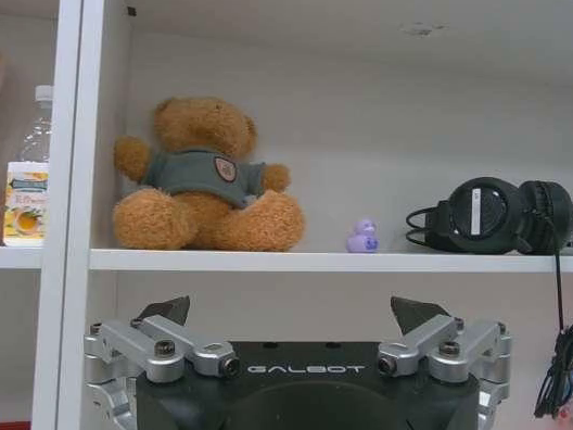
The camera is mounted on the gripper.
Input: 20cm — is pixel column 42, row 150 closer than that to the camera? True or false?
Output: False
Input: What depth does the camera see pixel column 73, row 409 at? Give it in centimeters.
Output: 35.5cm
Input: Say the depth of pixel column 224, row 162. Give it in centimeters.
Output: 53.4cm
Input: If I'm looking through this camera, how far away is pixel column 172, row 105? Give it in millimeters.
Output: 562mm
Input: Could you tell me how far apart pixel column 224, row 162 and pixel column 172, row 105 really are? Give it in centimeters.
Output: 11.3cm
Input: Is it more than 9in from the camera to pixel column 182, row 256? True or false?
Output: True
